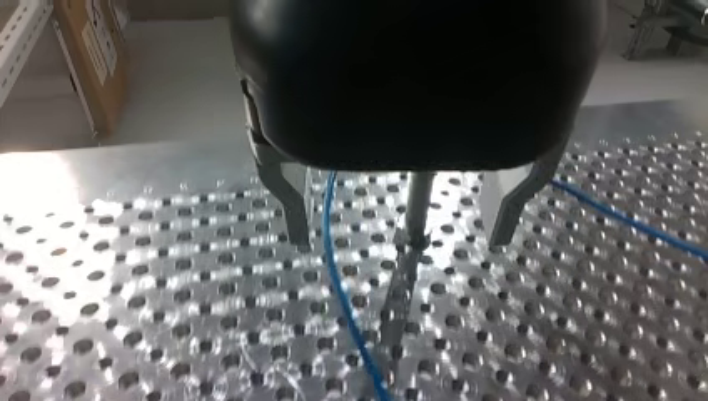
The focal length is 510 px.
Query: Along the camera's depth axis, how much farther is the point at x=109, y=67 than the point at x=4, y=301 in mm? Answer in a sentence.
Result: Depth-wise, the point at x=109, y=67 exceeds the point at x=4, y=301 by 1296 mm.
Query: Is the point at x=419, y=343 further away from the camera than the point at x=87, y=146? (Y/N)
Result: N
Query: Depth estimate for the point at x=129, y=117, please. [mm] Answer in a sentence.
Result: The point at x=129, y=117 has a depth from the camera of 1580 mm.
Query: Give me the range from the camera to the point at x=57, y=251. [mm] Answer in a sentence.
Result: The distance between the lens and the point at x=57, y=251 is 255 mm.
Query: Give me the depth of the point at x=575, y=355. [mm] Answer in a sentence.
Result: Along the camera's viewing axis, the point at x=575, y=355 is 224 mm out.
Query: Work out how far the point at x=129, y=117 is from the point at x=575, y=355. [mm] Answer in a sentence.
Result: Measured in 3D, the distance from the point at x=129, y=117 to the point at x=575, y=355 is 1621 mm.
